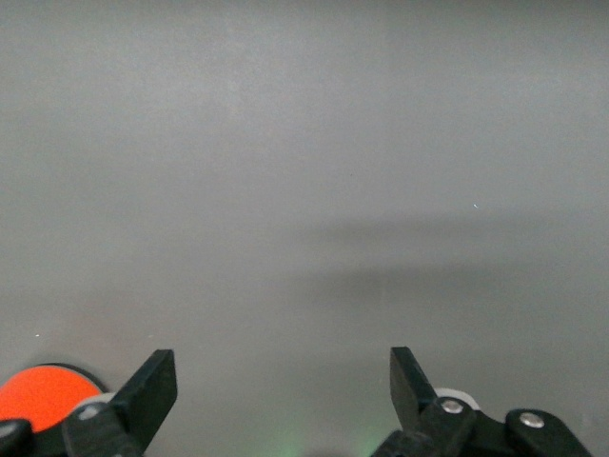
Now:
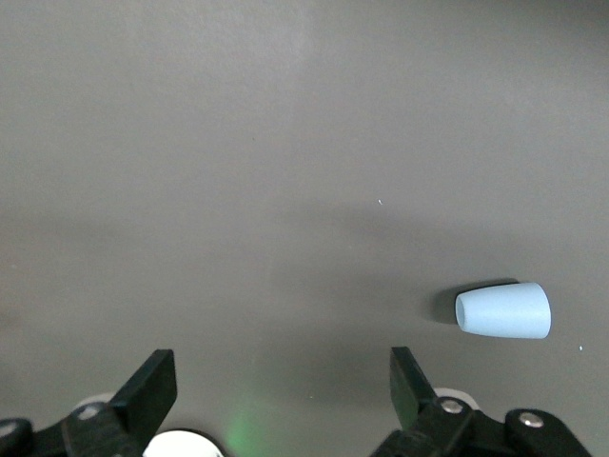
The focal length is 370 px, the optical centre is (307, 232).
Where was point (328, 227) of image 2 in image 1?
[432, 238]
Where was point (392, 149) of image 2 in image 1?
[478, 156]
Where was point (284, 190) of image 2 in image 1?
[386, 214]
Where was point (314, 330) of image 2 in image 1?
[435, 338]
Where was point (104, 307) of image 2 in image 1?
[236, 357]
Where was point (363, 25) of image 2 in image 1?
[434, 54]
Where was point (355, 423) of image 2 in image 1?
hidden
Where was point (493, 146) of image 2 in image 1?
[571, 131]
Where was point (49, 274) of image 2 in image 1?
[183, 337]
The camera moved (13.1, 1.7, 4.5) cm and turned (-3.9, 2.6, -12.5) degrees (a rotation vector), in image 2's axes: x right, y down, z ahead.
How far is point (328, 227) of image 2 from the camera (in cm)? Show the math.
In image 1: (432, 238)
Lens distortion: small
Without the rotation = (432, 238) rotated by (3.9, -2.6, 12.5) degrees = (412, 238)
Parallax in x = 412 - 328 = 84 px
Pixels from centre = 412 - 307 = 105 px
Depth = (focal length × move right - pixels from centre × move ahead) / parallax = (370 × 13.1 - 105 × 4.5) / 84 = (4847 - 472.5) / 84 = 4374.5 / 84 = 52.1 cm
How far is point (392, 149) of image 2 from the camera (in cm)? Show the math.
In image 1: (478, 156)
Lens distortion: small
Without the rotation = (478, 156) rotated by (3.9, -2.6, 12.5) degrees = (475, 168)
Parallax in x = 475 - 392 = 83 px
Pixels from centre = 475 - 307 = 168 px
Depth = (focal length × move right - pixels from centre × move ahead) / parallax = (370 × 13.1 - 168 × 4.5) / 83 = (4847 - 756) / 83 = 4091 / 83 = 49.3 cm
